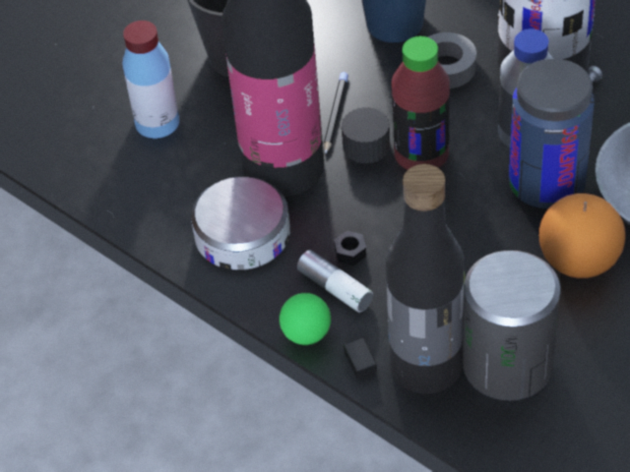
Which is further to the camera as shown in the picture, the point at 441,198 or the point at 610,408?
the point at 610,408

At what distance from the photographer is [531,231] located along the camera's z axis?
1441mm

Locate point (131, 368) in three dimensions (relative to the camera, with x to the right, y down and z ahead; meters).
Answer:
(-0.260, 0.187, 2.315)

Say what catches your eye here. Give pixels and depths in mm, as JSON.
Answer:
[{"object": "jar", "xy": [550, 132], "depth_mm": 1373}]

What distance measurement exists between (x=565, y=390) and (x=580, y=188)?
8.10 inches

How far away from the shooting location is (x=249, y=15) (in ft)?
4.37

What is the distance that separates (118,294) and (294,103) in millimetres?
1058

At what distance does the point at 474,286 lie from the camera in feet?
4.16

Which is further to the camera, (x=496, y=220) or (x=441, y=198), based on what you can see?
(x=496, y=220)

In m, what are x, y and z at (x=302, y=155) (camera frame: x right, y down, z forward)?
(-0.011, -0.071, 1.451)

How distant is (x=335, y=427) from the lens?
2.23 m

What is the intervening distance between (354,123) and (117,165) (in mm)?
224

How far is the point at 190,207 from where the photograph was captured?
58.34 inches

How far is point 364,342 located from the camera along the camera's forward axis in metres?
1.36

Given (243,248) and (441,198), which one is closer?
(441,198)

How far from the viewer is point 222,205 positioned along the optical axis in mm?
1435

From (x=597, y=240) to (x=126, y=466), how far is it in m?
1.03

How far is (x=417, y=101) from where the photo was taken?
1.42 metres
